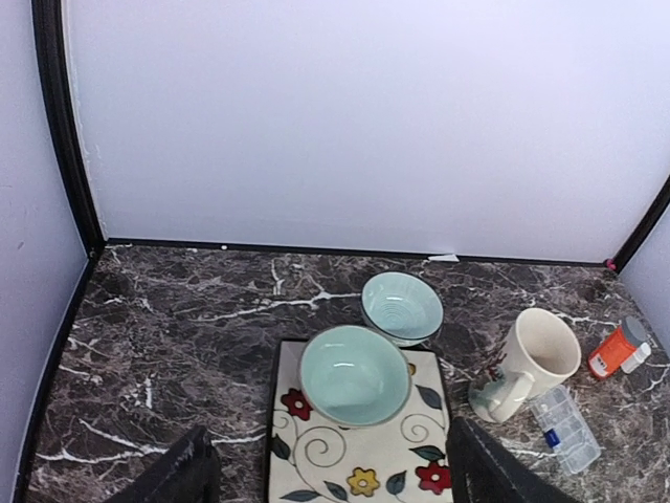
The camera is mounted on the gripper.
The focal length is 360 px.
**Question:** camera to the spot at x=522, y=420 distance pls
Give it in metres.
**Answer:** 0.398 m

**Question:** camera to the spot at x=527, y=400 distance pls
Give it in metres.
**Answer:** 0.338 m

**Question:** camera to the mug at x=529, y=362 distance pls
Give it in metres.
**Answer:** 0.309 m

**Question:** camera to the floral plate at x=356, y=461 distance pls
Give it in metres.
**Answer:** 0.336 m

